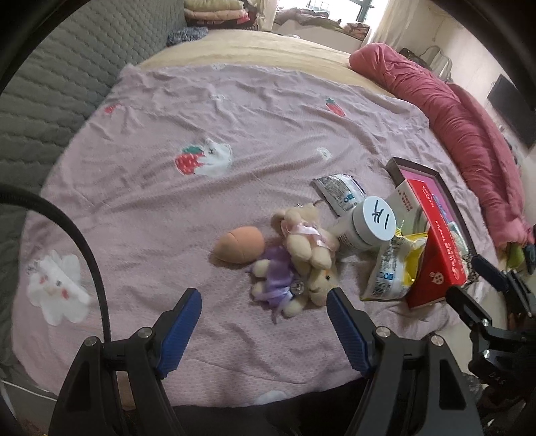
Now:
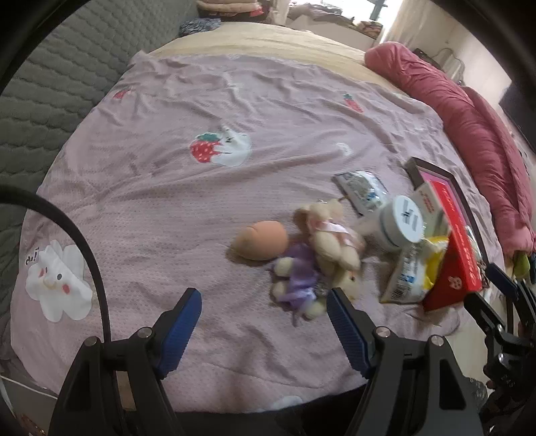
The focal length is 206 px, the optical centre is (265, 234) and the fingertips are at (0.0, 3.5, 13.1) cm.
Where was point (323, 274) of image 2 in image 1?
[299, 274]
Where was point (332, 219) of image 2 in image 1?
[306, 222]
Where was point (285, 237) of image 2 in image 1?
[262, 241]
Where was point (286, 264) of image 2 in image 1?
[263, 266]
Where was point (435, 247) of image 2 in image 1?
[413, 244]
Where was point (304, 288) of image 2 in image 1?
[281, 288]
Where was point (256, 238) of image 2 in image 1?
[234, 243]
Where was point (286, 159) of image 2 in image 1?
[265, 167]
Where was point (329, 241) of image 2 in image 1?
[300, 243]
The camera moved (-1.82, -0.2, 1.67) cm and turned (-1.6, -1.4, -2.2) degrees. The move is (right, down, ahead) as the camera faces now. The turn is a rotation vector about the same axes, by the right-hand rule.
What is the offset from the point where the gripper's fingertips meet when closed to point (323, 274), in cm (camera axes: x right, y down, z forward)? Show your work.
Match in image 1: (299, 274)
Lens distortion: too large to triangulate
Depth by eye ≈ 19.2 cm
Right of the camera ≈ 5.7 cm
Down from the camera ≈ 3.9 cm
From the fingertips = (right, down, depth) - fingertips = (5.7, 3.9, 19.2) - (0.0, 3.5, 13.1) = (5.7, 0.4, 6.1) cm
Between the fingers? no
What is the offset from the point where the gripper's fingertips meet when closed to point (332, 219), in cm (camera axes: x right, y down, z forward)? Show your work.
Match in image 1: (306, 222)
Lens distortion: too large to triangulate
Depth by eye ≈ 18.1 cm
Right of the camera ≈ 6.2 cm
Down from the camera ≈ -1.4 cm
From the fingertips = (right, down, depth) - fingertips = (6.2, -1.4, 18.1) - (0.0, 3.5, 13.1) = (6.2, -4.9, 5.0) cm
Between the fingers? no
